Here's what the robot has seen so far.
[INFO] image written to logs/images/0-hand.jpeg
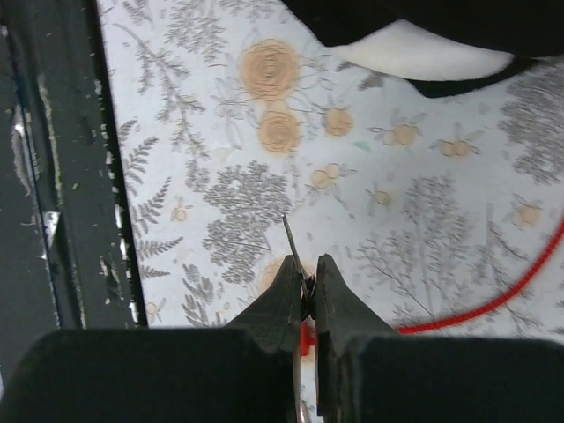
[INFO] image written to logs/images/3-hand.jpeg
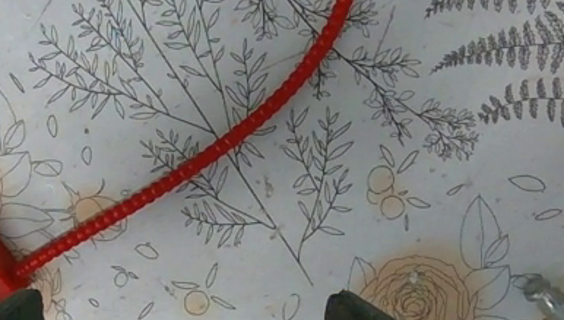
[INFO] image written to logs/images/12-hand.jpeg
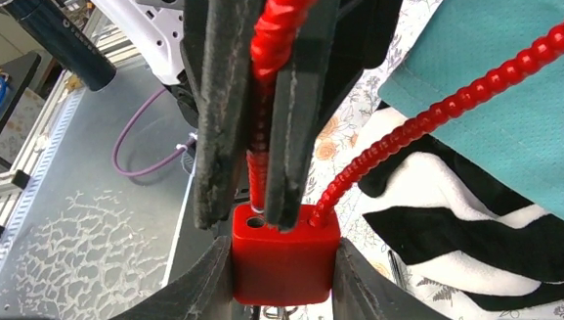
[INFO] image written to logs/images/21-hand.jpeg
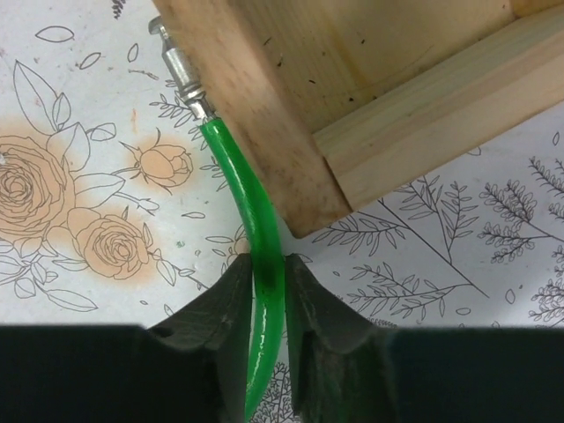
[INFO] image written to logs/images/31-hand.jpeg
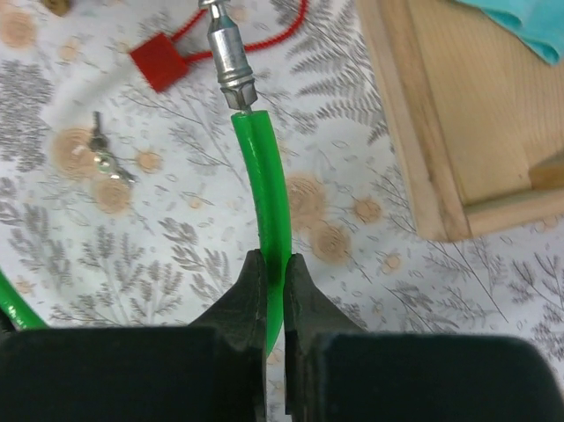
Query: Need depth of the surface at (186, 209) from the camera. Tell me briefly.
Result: Looks like 29 centimetres.
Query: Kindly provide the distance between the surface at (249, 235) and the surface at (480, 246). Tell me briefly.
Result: Roughly 18 centimetres in a straight line.
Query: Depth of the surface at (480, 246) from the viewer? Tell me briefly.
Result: Its depth is about 30 centimetres.
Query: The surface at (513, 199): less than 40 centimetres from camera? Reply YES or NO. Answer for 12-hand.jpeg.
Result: YES
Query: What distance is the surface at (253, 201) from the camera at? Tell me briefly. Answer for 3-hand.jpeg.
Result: The surface at (253, 201) sits about 22 centimetres away.
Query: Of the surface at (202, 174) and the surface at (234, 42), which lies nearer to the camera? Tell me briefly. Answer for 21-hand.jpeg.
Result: That would be the surface at (234, 42).
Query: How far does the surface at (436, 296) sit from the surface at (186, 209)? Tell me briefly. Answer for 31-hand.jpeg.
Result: Somewhere around 21 centimetres.
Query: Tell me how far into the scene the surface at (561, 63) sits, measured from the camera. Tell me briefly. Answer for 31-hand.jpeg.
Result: I'd estimate 30 centimetres.
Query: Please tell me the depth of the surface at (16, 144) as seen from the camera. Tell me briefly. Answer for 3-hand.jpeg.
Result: Estimated at 21 centimetres.
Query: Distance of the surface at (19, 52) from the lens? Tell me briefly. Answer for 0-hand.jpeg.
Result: Estimated at 29 centimetres.
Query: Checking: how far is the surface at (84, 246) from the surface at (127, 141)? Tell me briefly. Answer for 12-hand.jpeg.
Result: ~19 centimetres
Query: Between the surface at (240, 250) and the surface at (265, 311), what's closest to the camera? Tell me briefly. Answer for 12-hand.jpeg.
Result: Going with the surface at (240, 250).
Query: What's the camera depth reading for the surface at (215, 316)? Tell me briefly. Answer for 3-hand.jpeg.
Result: Its depth is about 22 centimetres.
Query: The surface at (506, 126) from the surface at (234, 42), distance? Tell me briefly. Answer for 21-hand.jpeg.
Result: roughly 6 centimetres
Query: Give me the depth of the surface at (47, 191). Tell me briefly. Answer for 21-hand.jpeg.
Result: Estimated at 14 centimetres.
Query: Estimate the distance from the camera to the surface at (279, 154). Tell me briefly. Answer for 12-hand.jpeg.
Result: Around 6 centimetres.
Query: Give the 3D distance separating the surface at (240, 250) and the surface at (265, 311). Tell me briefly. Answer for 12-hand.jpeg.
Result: roughly 32 centimetres
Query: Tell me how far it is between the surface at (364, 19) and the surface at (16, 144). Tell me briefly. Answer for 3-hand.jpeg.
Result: Roughly 12 centimetres.
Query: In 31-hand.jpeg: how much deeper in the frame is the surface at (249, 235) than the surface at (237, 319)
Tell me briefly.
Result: Depth difference is 21 centimetres.
